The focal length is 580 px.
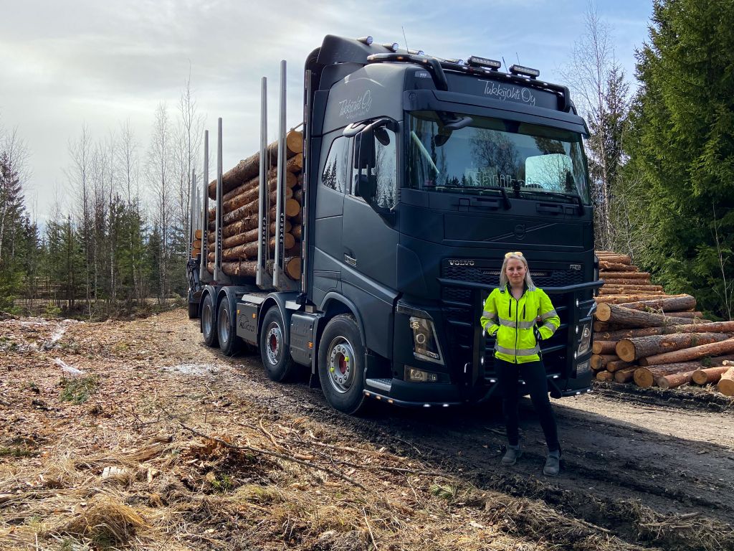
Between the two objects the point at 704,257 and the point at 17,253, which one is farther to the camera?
the point at 17,253

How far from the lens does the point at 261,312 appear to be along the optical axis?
8.90m

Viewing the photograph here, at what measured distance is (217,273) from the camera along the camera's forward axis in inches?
468

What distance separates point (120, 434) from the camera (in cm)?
568

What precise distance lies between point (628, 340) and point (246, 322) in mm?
6245

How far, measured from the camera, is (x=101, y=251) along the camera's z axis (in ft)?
107

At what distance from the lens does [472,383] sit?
548 centimetres

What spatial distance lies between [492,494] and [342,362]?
104 inches

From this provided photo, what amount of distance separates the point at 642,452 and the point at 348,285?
3364 mm

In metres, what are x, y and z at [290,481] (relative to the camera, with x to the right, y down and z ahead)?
(-0.60, 1.61, 4.50)

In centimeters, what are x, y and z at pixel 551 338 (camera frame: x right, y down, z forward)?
(190, 65, 594)

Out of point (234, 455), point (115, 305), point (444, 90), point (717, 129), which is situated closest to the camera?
point (234, 455)

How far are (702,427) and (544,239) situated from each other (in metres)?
3.02

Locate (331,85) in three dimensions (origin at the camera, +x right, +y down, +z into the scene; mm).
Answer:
(-444, -2382, 7207)

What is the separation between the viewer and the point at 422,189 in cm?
558

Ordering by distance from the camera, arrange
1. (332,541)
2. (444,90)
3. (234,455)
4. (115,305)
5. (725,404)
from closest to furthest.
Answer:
(332,541) < (234,455) < (444,90) < (725,404) < (115,305)

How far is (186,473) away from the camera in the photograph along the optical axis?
438 cm

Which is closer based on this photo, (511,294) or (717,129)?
(511,294)

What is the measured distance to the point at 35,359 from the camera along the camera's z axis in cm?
1013

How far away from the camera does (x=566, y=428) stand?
6.28 m

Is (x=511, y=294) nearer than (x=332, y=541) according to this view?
No

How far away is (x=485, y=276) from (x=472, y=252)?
0.29 meters

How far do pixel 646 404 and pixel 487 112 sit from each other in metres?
4.87
